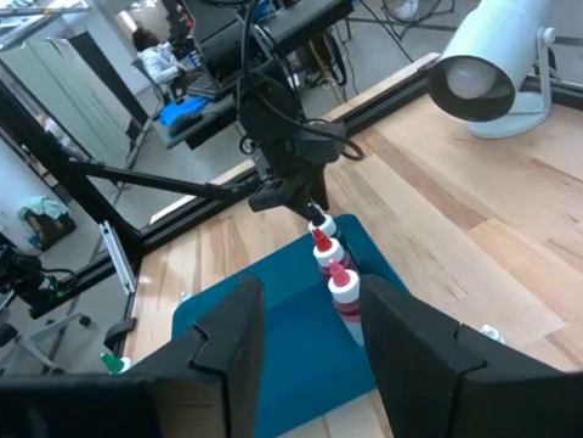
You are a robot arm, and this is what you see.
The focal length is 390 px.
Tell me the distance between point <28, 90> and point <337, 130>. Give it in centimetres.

My estimate is 450 centimetres.

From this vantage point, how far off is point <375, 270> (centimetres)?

45 centimetres or so.

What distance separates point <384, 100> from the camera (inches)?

About 31 inches from the camera.

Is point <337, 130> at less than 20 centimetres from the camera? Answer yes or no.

No.

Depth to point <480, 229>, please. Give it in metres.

It's roughly 0.45 metres from the lens.

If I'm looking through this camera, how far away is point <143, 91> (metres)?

4.81 metres.

